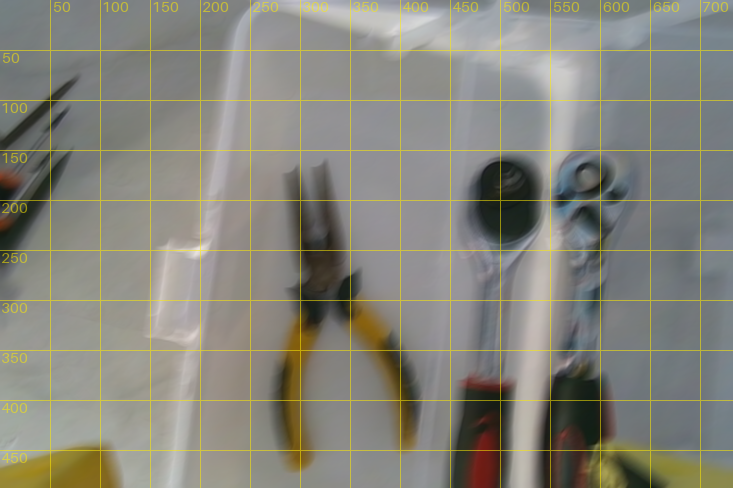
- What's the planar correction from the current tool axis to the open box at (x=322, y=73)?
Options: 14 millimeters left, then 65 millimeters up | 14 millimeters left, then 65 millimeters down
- 14 millimeters left, then 65 millimeters up
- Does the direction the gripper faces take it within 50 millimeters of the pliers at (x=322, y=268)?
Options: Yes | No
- Yes
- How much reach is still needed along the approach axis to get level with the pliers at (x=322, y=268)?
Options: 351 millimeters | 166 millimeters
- 166 millimeters
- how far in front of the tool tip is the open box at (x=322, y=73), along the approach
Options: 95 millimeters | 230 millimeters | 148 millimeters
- 230 millimeters
